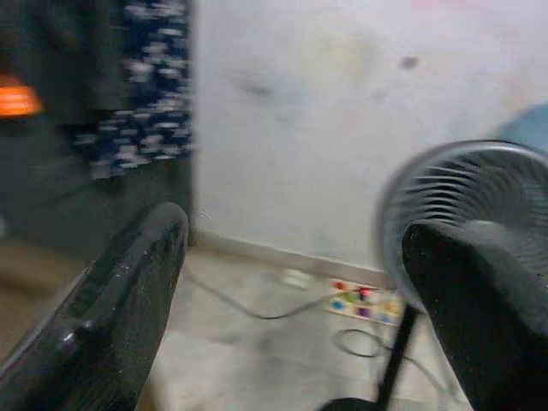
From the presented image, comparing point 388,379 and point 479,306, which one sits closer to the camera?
point 479,306

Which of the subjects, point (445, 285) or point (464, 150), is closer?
point (445, 285)

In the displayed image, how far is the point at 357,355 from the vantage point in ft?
3.462

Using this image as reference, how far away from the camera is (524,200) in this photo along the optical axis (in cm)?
45.2

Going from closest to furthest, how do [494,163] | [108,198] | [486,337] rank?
[486,337], [494,163], [108,198]

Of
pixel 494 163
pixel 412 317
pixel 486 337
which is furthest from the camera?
pixel 412 317

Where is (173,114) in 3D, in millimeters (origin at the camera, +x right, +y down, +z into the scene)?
(-297, -260, 1002)

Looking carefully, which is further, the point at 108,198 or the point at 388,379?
the point at 108,198

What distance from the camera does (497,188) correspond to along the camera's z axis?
45.4 cm

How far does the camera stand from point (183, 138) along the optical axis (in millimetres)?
1049

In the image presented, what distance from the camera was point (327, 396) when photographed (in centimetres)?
91.8

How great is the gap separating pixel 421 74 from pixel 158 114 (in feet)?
2.659

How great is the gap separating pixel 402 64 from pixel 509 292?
118.1 centimetres

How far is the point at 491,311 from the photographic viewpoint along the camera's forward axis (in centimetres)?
6.4

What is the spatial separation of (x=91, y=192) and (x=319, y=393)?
79.5 cm

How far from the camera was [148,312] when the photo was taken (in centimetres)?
7.3

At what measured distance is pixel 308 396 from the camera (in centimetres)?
91.2

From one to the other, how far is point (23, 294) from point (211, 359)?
0.803 metres

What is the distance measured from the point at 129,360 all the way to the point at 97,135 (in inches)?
34.40

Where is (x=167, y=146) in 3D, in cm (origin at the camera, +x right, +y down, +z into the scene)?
(-31.9, -16.9, 101.8)

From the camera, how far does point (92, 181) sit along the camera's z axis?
882 millimetres

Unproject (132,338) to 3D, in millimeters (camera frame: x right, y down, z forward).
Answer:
(-27, 25, 65)

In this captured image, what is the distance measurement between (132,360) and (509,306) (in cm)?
7.0
